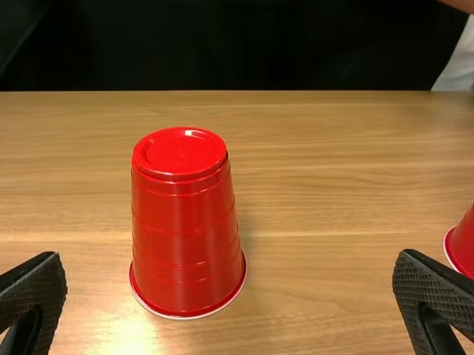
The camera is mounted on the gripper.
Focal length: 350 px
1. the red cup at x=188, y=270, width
6.9 cm
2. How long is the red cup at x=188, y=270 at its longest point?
13.5 cm
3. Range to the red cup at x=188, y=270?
22.9 cm
